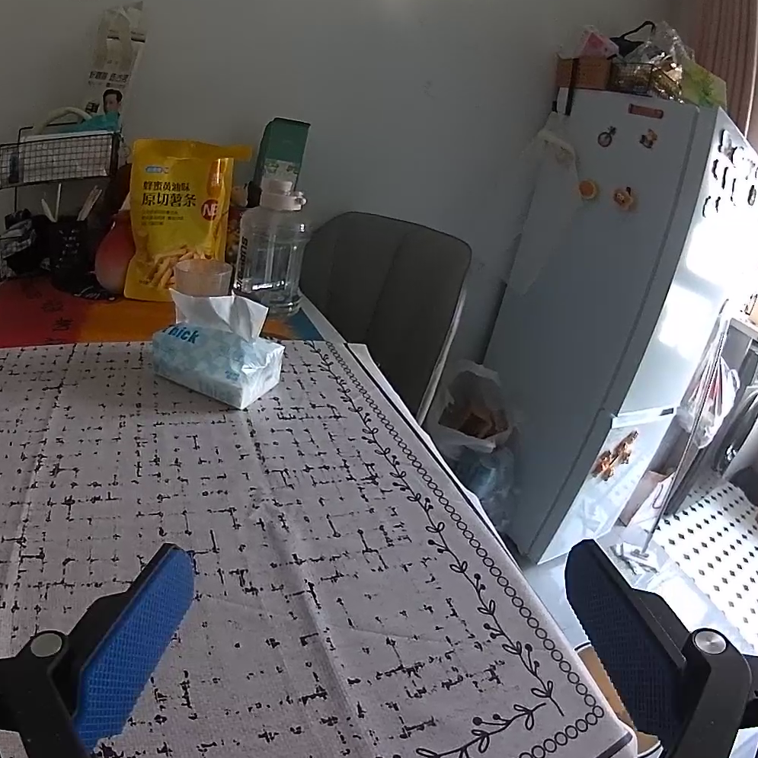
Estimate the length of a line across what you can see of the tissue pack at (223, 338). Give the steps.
Physical size ≈ 11.5 cm
Opposite edges: (201, 392), (241, 298)
Size in the image = √((241 - 201)² + (392 - 298)²) = 102 px
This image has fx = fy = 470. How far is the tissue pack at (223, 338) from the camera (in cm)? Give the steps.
Depth = focal length · physical size / size in the image = 470 · 11.5 / 102 = 53.0 cm
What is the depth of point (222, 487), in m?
0.400
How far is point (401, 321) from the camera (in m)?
0.996
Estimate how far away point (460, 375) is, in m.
1.426
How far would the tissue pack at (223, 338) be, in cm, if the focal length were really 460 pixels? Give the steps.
Depth = focal length · physical size / size in the image = 460 · 11.5 / 102 = 51.9 cm
